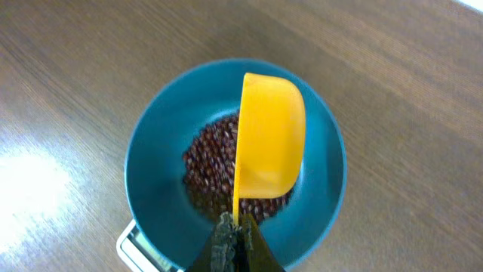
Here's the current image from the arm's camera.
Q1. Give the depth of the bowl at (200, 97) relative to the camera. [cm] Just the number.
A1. 23.4

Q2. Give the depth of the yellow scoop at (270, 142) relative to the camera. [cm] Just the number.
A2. 10.1

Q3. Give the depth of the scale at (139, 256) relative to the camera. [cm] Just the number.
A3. 25.9

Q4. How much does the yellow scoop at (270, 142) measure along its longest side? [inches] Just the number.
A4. 2.2

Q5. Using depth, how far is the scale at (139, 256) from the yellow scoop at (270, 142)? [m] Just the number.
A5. 0.234

